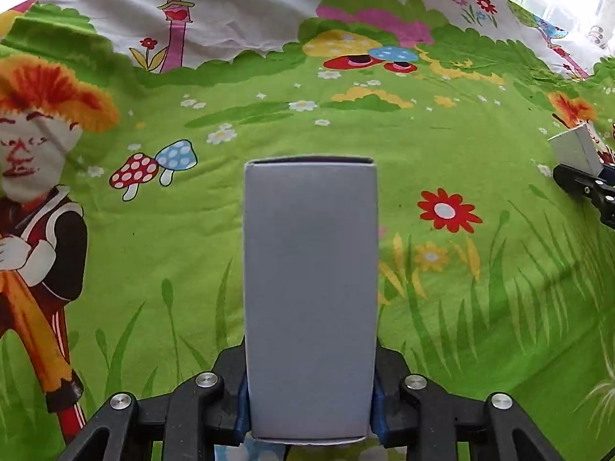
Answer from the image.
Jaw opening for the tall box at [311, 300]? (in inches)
About 1.4 in, judging by the image.
